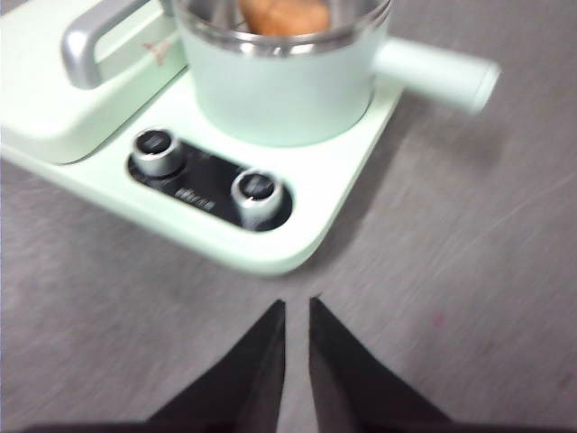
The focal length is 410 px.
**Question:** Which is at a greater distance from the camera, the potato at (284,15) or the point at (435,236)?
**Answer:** point at (435,236)

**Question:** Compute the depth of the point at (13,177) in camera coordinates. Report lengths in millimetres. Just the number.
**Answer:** 375

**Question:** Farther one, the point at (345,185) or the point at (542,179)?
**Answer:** point at (542,179)

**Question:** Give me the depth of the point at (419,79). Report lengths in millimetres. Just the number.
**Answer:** 285

